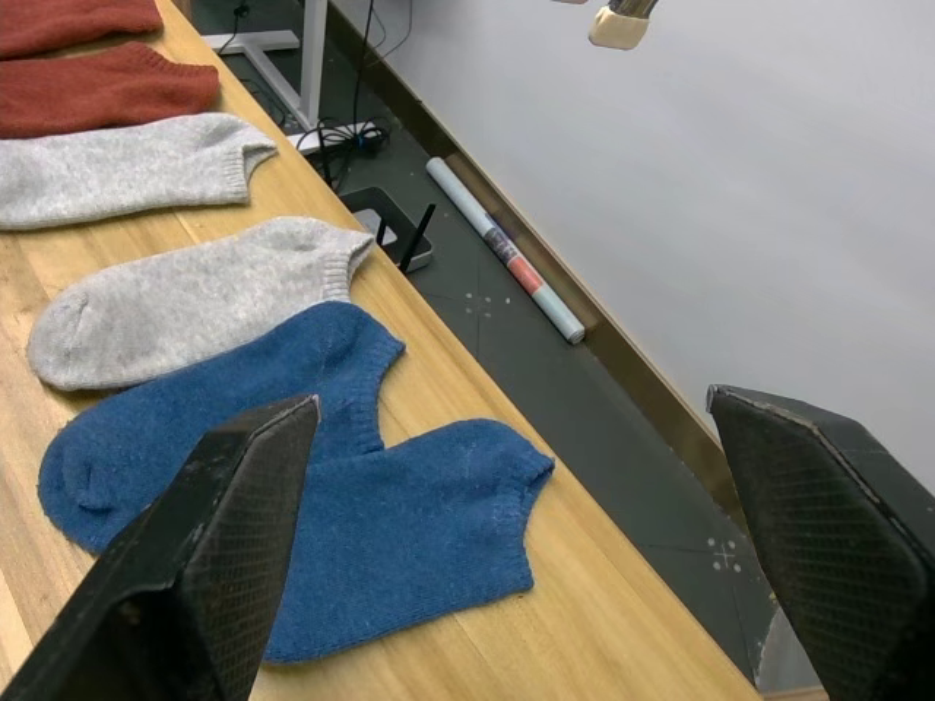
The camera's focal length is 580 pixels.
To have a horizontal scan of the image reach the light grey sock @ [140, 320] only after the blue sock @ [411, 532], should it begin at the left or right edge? right
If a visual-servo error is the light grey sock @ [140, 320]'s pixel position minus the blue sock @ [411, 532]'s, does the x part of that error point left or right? left
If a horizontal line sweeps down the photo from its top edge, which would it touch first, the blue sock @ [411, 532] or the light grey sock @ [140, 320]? the light grey sock
